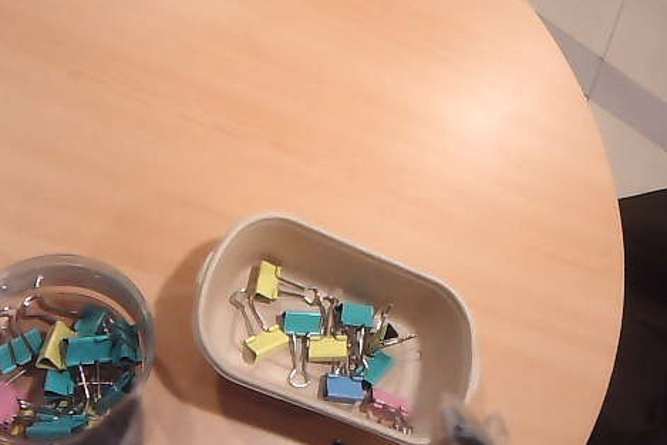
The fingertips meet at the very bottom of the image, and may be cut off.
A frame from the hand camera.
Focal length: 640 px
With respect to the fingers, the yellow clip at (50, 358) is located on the left.
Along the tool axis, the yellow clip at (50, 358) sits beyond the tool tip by 20 centimeters.
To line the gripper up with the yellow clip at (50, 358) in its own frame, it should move 16 centimeters to the left and 19 centimeters down.
